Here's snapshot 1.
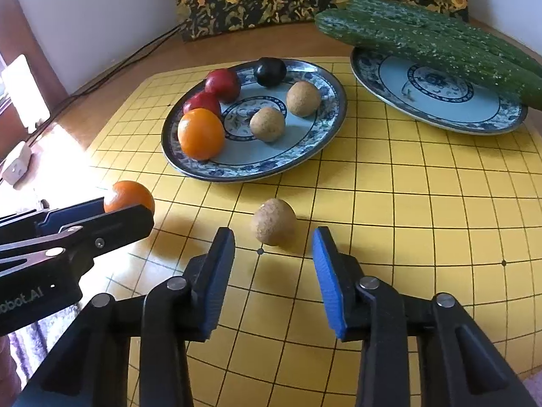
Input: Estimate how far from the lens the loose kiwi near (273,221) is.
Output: 12.2 centimeters.
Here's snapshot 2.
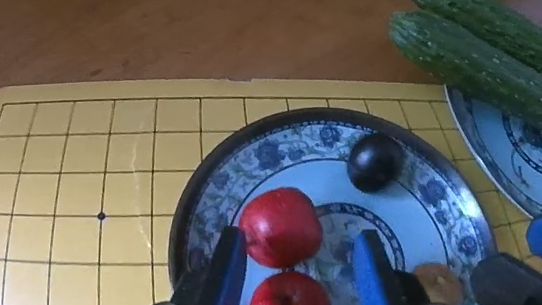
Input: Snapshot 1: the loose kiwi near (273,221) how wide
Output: 2.2 centimeters.
